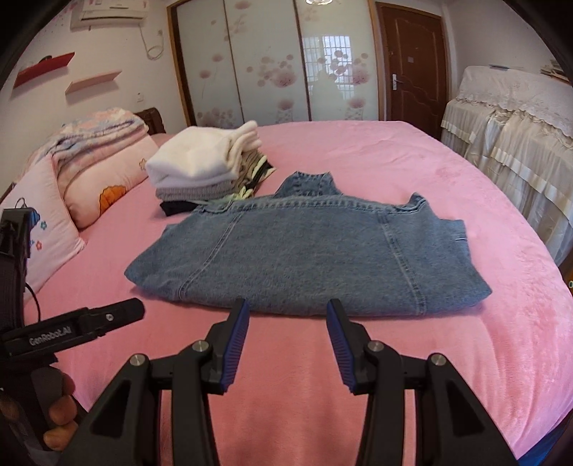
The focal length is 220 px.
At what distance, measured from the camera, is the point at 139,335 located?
0.262 m

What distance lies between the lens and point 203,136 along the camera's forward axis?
23.62 inches

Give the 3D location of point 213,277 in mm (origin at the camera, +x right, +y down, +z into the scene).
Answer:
(-114, 48, 328)

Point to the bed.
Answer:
(465, 343)

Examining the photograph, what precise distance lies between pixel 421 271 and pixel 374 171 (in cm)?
39.8

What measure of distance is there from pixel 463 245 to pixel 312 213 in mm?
288

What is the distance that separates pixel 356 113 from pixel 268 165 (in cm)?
164.5

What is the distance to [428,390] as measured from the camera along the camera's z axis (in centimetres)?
5.3

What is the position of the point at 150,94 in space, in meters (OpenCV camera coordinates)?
(-1.246, -1.403, 1.361)

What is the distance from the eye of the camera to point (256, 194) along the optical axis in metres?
0.557

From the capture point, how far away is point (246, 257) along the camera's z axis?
0.350m

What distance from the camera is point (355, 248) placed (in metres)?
0.343

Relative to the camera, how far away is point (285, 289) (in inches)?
11.60

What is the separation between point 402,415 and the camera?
43 mm

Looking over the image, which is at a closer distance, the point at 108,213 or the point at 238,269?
the point at 238,269

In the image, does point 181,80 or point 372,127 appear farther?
point 181,80

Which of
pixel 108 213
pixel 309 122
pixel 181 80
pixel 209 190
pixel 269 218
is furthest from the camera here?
pixel 181 80

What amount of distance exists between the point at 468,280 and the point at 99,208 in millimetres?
1105
